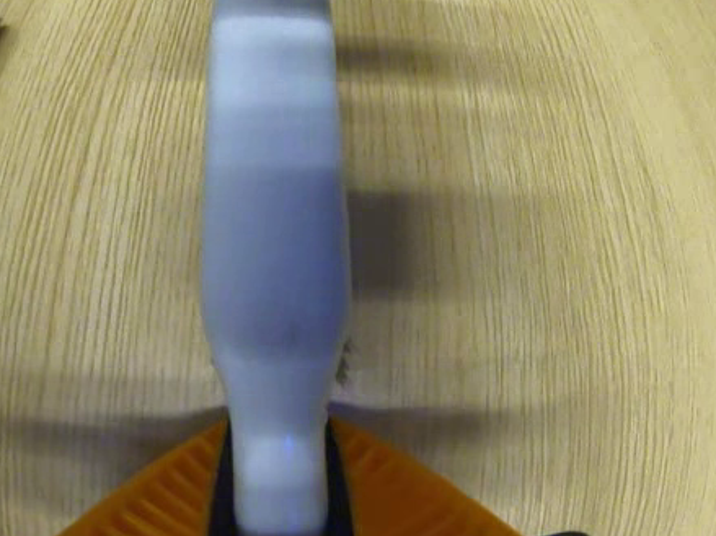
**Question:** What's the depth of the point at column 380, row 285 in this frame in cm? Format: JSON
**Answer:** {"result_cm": 17.0}

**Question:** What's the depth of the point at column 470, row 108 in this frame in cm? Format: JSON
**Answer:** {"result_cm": 19.4}

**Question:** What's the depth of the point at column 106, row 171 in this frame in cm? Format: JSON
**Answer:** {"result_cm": 16.4}

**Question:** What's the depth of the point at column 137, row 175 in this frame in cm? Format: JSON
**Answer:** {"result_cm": 16.6}

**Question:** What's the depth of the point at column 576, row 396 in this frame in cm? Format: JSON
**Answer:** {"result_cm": 17.2}

